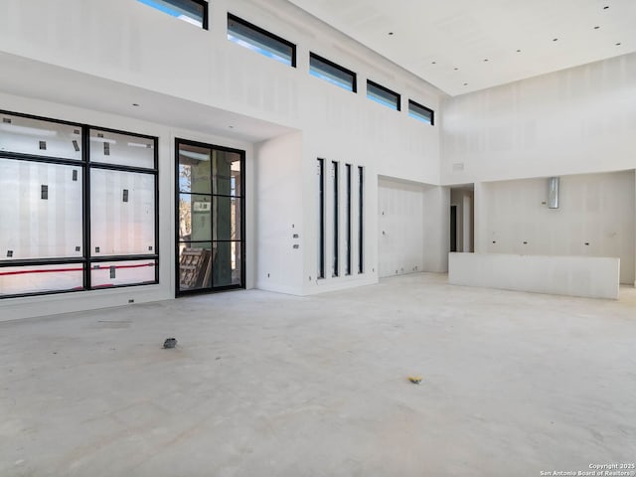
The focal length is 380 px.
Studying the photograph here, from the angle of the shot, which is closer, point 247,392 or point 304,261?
point 247,392

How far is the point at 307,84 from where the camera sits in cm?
804

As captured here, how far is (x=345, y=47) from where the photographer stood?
8.86 m

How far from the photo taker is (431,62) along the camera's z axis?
28.5 ft

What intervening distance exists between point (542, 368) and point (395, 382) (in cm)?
158

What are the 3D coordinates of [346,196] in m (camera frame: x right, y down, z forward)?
(0.70, -1.04, 9.22)

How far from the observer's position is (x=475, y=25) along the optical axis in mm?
7082

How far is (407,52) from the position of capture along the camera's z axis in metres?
8.16

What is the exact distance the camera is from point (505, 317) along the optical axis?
595 centimetres

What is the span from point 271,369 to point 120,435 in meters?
1.46

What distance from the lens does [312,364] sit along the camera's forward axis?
12.5ft

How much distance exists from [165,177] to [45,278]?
2.71 m

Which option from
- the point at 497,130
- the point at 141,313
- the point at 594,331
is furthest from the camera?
the point at 497,130

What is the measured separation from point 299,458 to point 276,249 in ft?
21.2

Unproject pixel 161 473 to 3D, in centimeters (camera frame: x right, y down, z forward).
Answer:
(-87, 130, 208)

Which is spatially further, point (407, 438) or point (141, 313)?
point (141, 313)

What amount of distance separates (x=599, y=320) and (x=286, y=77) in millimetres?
6965

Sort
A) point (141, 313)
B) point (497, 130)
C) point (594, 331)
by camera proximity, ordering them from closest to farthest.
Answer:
point (594, 331)
point (141, 313)
point (497, 130)

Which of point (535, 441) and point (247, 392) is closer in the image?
point (535, 441)

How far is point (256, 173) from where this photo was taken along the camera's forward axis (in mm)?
9000

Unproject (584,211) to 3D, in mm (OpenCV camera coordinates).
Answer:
(7556, -774, 10625)

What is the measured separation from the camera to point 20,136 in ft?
19.5

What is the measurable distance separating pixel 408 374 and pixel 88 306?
18.8 ft
